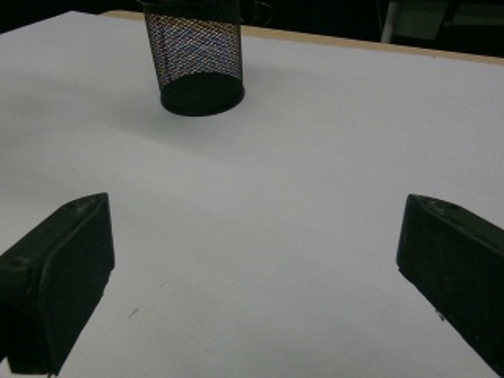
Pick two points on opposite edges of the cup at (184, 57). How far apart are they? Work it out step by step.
Actual span ≈ 7.4 cm
Edge pixels: (153, 59), (239, 54)
Span in pixels = √((239 - 153)² + (59 - 54)²) = 86 px
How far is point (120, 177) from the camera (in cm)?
25.4
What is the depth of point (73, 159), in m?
0.274
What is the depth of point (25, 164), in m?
0.273
